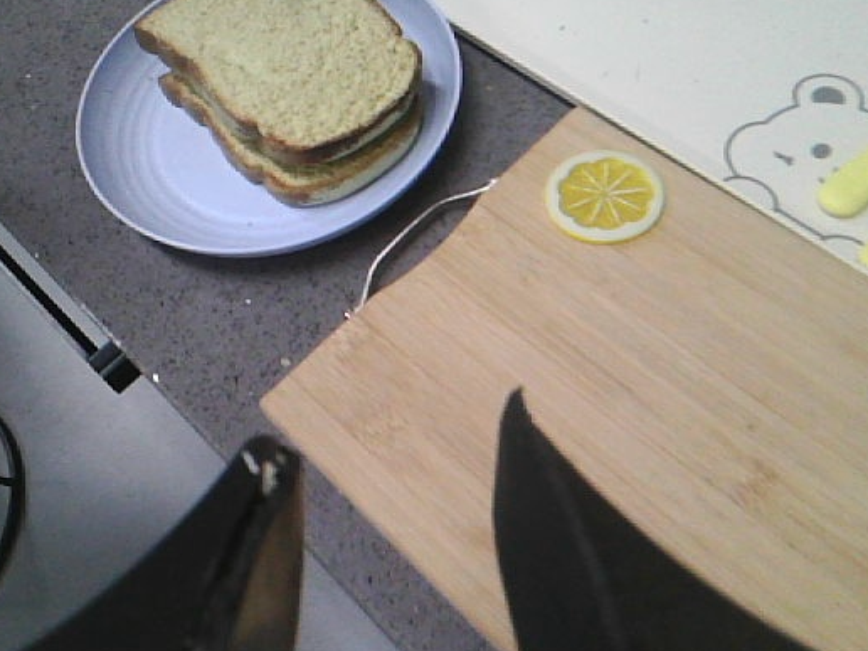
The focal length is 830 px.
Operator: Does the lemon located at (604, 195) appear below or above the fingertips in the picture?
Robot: Above.
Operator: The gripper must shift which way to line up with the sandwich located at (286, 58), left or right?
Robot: Left.
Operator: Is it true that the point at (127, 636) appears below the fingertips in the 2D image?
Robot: Yes.
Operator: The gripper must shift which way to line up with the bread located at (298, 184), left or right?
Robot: Left.
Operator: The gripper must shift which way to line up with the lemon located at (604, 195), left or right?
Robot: Right.
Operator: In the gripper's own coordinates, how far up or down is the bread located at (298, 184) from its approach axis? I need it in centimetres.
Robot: Down by 4.6 cm.
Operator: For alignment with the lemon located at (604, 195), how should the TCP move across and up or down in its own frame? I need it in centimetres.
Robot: Right by 11.0 cm, down by 4.4 cm.
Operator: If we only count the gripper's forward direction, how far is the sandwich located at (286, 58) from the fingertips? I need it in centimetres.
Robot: 36.3 cm.
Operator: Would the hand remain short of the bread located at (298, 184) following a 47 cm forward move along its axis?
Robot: No.
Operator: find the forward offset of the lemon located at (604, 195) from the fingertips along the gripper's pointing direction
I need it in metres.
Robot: 0.309 m.
